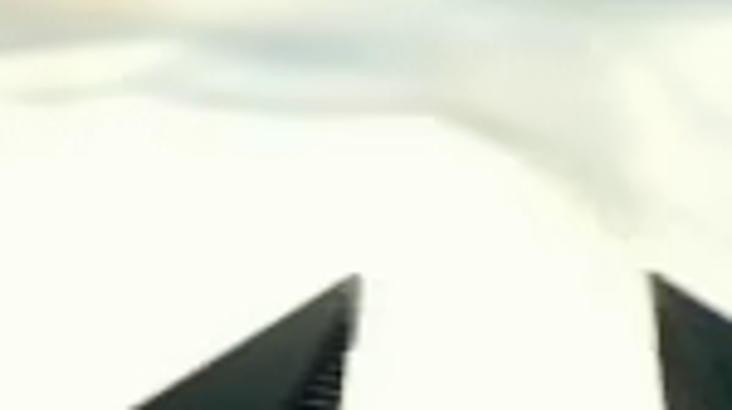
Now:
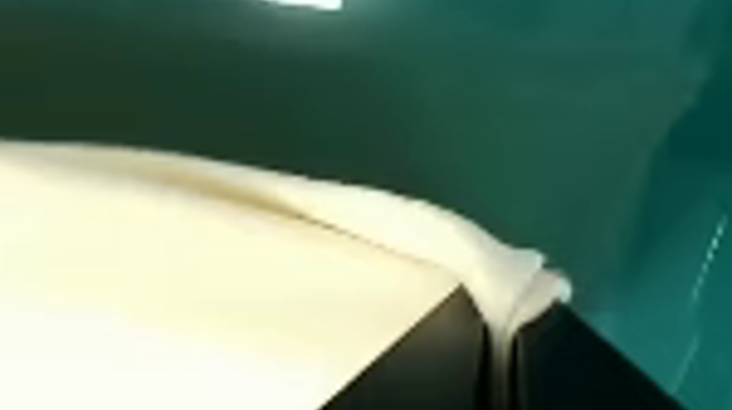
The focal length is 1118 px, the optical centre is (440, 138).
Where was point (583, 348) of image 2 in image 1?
on the gripper
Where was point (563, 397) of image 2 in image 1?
on the gripper
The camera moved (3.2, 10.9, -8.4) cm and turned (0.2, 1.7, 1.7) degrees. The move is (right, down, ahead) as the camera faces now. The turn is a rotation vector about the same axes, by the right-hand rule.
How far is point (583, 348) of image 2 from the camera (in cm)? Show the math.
In image 1: it moves with the camera, so can't triangulate
Depth ≈ 13.8 cm
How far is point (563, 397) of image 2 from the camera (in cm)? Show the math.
In image 1: it moves with the camera, so can't triangulate
Depth ≈ 12.5 cm
